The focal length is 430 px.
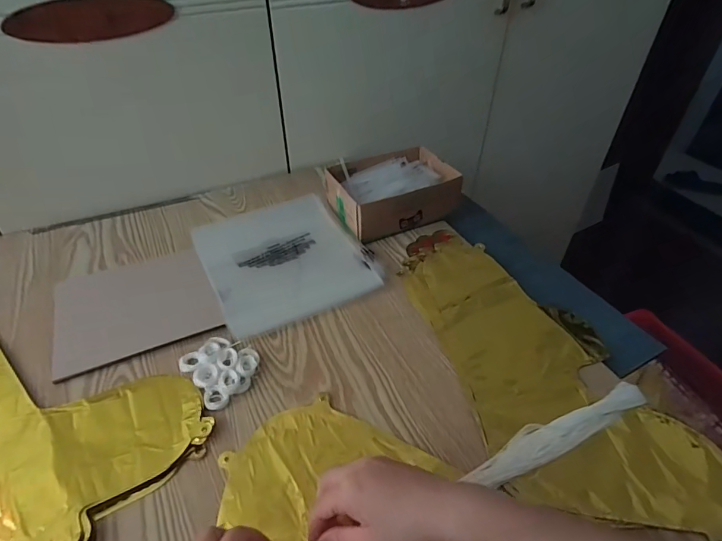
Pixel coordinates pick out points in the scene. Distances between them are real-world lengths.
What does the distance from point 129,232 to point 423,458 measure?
0.553m

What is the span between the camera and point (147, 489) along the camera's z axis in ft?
1.295

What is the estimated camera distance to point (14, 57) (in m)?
0.578

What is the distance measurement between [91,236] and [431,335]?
1.756 ft

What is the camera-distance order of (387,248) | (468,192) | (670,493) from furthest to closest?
(468,192), (387,248), (670,493)

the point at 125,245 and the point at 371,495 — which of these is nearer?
the point at 371,495

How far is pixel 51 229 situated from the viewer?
0.682 meters

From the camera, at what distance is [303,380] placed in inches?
18.86

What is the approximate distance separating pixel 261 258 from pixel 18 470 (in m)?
0.346

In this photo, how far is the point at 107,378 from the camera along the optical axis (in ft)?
1.577

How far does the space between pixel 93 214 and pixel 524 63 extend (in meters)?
1.138

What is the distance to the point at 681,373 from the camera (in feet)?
2.983

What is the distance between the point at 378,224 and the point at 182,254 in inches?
11.63

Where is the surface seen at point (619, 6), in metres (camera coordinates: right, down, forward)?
(0.601, -0.612, 1.004)

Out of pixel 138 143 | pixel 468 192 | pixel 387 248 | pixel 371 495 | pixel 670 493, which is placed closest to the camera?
pixel 371 495

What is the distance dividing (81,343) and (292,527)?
343mm

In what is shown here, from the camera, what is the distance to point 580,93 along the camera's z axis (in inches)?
46.23

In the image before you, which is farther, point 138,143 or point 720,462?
point 138,143

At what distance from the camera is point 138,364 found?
496 mm

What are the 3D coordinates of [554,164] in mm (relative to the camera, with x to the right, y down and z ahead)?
(592, -324, 1319)

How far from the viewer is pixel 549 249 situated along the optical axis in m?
1.448

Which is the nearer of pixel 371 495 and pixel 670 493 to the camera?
pixel 371 495

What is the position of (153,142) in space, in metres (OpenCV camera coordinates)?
(-0.349, -0.214, 0.726)
